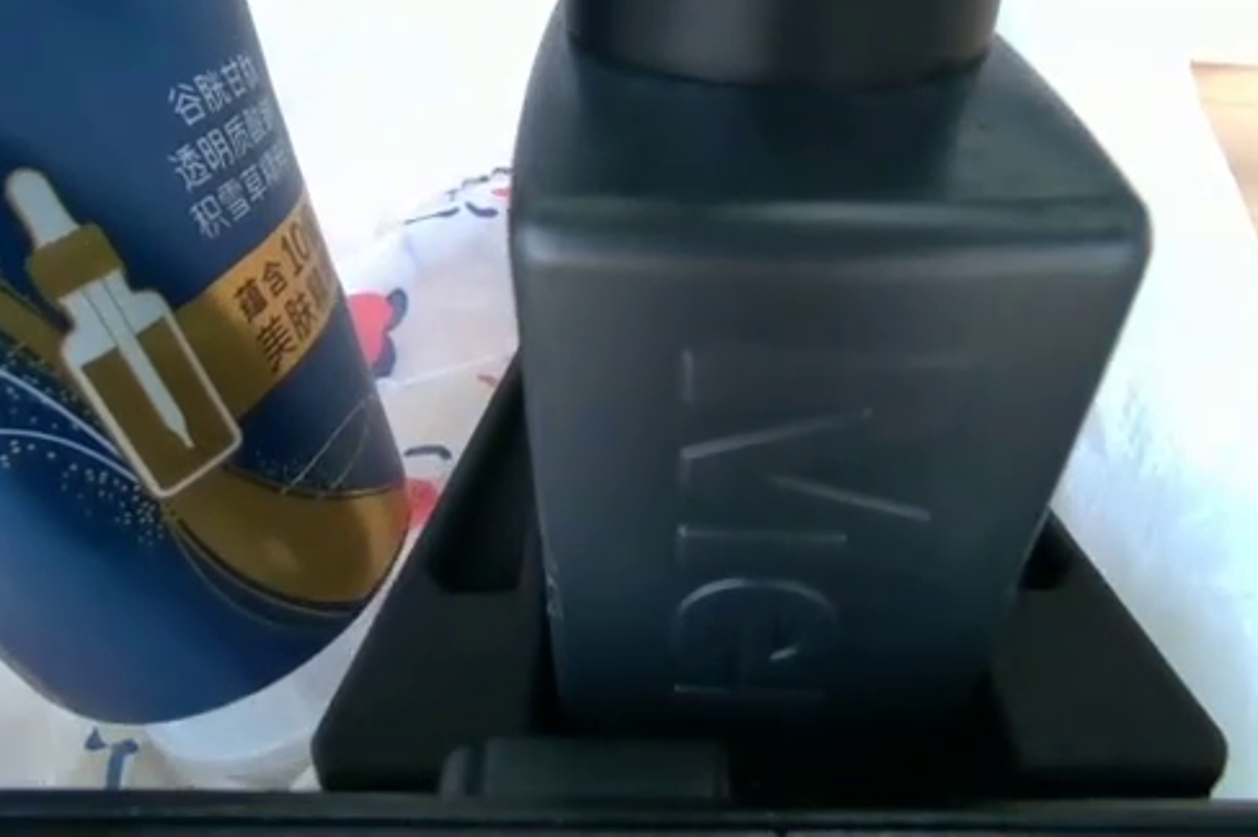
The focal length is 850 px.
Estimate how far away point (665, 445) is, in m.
0.056
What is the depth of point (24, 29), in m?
0.078
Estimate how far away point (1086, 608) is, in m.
0.080
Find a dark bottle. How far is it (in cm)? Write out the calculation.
Pixel: (830, 226)
Opposite edges: (520, 321), (1122, 321)
Span in the image = 1122 - 520 = 602 px
Actual span: about 3.6 cm
Distance = focal length * actual span / span in the image = 850 * 3.6 / 602 = 5.1 cm
